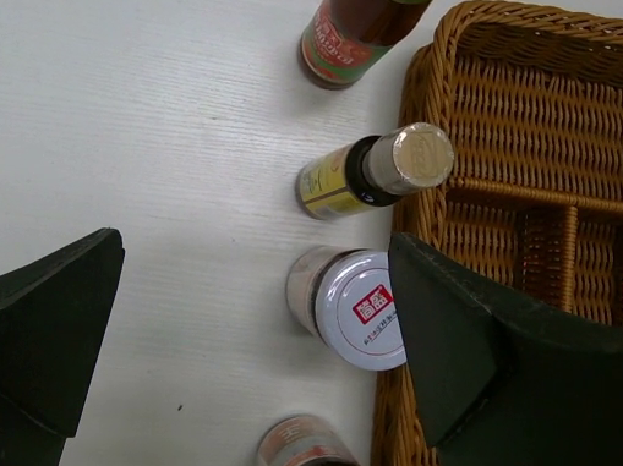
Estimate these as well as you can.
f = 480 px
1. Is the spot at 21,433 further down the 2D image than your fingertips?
yes
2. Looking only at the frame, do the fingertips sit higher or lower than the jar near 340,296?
higher
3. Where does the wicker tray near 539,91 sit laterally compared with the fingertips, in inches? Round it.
right: 8 in
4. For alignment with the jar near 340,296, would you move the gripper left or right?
right
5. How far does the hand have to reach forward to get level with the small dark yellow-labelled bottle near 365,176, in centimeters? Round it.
approx. 7 cm
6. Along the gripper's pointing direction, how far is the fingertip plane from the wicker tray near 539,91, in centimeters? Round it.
approx. 22 cm
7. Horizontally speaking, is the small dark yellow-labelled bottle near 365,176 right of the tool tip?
yes
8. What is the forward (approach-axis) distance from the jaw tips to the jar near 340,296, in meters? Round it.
approx. 0.03 m
